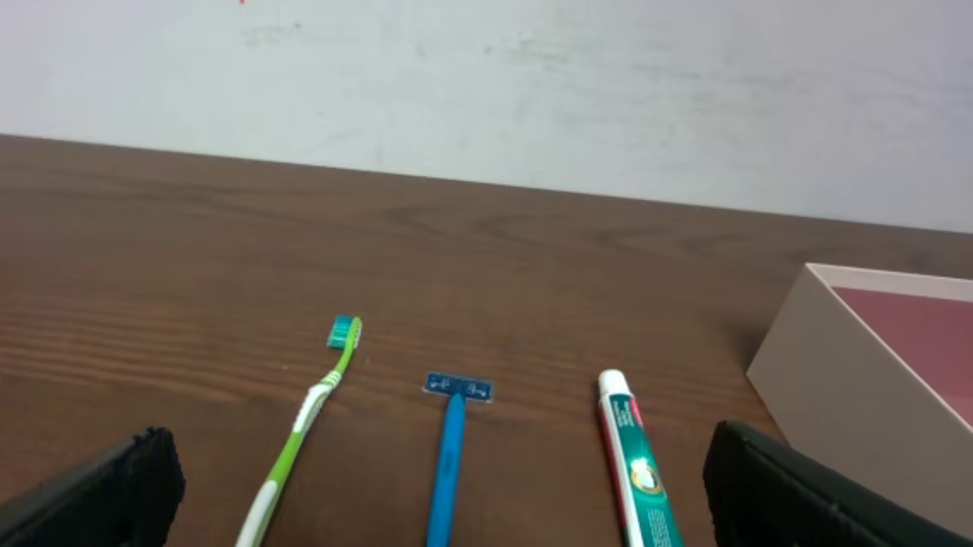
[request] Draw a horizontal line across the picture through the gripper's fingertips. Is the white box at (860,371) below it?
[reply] No.
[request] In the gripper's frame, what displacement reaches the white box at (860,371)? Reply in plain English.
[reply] Using the gripper's own axes, the move from the fingertips to the white box at (860,371) is 0.220 metres right, 0.104 metres down and 0.156 metres forward.
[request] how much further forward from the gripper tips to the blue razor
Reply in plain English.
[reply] In the gripper's forward direction, the gap from the tips to the blue razor measures 0.193 metres.
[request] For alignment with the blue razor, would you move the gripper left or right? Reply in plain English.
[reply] From the hand's current position, the blue razor is to the right.
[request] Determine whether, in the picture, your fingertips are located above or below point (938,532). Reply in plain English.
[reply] In the picture, the fingertips are above point (938,532).
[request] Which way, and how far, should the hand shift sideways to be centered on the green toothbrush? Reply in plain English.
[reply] Measured left/right from the fingertips, the green toothbrush sits 0.056 metres left.
